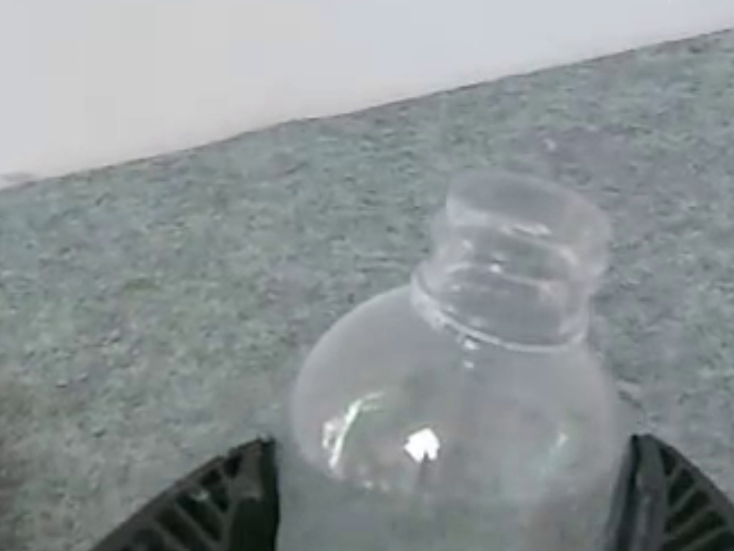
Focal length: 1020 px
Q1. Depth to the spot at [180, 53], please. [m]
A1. 0.46 meters.

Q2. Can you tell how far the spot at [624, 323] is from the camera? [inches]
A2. 14 inches.

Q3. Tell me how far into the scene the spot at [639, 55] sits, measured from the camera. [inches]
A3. 20 inches.

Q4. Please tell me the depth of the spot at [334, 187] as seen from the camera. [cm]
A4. 44 centimeters.

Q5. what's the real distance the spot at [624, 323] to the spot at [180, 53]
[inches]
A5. 9 inches.

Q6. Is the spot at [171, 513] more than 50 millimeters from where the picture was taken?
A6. Yes.

